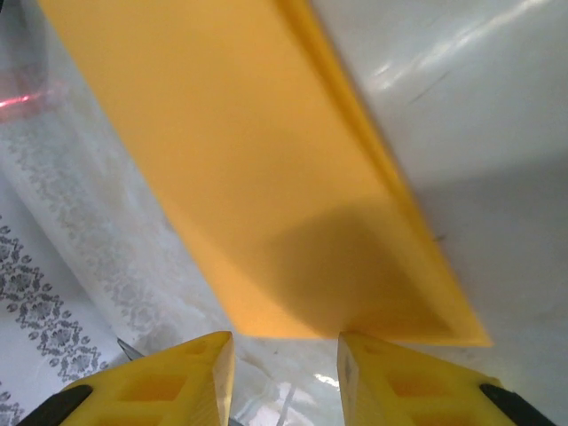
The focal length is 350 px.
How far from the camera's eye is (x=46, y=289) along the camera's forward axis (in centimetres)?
60.2

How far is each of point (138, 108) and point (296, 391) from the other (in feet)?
0.413

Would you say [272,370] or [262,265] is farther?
[272,370]

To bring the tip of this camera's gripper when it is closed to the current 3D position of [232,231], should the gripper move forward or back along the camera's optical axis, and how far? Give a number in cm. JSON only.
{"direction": "forward", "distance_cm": 1.7}

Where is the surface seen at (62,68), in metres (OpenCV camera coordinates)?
(-0.093, -0.062, 0.144)

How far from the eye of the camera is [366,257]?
7.6 cm

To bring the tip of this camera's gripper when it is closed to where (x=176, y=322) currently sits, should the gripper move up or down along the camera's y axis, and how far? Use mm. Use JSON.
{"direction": "down", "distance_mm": 38}

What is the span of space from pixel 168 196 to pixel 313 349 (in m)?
0.076

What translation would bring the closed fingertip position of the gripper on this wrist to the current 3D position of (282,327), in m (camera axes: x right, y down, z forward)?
(-0.001, 0.003, 0.026)

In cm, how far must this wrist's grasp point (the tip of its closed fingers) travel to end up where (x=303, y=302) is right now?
1.5

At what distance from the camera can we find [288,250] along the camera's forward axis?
3.70 inches

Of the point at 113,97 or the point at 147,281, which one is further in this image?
the point at 147,281

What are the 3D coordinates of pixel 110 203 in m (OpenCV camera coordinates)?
(-0.100, -0.008, 0.201)

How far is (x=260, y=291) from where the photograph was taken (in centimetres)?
11.8

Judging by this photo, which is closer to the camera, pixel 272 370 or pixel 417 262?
pixel 417 262

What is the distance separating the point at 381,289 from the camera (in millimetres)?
78

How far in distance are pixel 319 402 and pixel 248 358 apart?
47 millimetres

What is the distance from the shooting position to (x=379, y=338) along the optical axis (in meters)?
0.087

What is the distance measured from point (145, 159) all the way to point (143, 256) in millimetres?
97

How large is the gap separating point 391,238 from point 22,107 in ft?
0.883

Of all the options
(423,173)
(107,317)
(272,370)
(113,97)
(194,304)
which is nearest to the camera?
(423,173)

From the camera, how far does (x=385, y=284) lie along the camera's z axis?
0.250 ft

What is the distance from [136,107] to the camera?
0.113 meters

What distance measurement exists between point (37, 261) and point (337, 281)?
0.679m

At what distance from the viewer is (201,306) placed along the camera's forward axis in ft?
0.587

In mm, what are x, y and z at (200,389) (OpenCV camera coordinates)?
(-15, 31, 63)

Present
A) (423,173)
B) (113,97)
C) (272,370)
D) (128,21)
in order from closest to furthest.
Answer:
(423,173) → (128,21) → (113,97) → (272,370)
